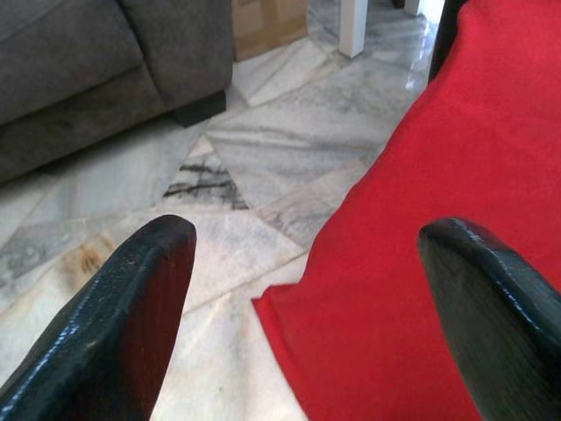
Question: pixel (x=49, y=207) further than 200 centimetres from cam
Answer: no

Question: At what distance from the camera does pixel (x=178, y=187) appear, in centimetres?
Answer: 79.7 centimetres

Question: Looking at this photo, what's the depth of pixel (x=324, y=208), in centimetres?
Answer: 72.9 centimetres

